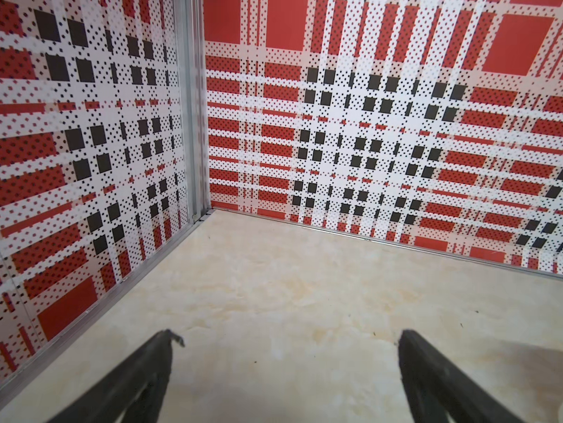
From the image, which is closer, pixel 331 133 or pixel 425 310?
pixel 425 310

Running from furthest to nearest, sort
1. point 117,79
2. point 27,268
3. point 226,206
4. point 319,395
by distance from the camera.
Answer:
point 226,206, point 117,79, point 27,268, point 319,395

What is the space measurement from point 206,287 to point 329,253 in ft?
0.737

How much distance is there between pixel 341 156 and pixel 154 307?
404 mm

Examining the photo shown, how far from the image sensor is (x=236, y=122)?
1.641 ft

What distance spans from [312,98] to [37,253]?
1.497 ft

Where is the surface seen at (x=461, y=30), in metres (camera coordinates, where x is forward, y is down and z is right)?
(0.374, -0.272, 0.288)

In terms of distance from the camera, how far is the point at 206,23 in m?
0.436

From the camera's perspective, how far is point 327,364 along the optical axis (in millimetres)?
254

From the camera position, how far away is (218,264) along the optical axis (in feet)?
1.256

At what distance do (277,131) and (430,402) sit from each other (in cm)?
47.0

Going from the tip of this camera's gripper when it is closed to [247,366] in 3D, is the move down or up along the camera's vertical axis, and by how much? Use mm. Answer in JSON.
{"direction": "down", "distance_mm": 99}

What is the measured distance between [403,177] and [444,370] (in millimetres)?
467

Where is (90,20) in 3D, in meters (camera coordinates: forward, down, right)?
(0.268, -0.205, -0.219)

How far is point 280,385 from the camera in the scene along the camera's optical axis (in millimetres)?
231

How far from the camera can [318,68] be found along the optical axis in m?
0.434

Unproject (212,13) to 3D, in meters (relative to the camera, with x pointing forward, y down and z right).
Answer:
(0.428, -0.339, -0.127)

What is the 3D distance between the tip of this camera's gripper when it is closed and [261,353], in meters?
0.188

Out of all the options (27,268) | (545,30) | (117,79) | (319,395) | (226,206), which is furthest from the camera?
(226,206)

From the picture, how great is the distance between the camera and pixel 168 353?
95 millimetres

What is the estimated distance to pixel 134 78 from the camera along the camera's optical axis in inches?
13.45

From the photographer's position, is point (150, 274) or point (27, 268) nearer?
point (27, 268)

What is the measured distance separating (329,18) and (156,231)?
46.9 centimetres

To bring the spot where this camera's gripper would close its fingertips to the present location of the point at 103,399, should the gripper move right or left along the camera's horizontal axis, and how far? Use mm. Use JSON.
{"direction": "left", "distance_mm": 47}

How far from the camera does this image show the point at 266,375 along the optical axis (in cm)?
23.8

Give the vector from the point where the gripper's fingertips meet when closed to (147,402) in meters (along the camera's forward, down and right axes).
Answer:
(-0.014, 0.012, -0.046)

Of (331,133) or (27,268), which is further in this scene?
(331,133)
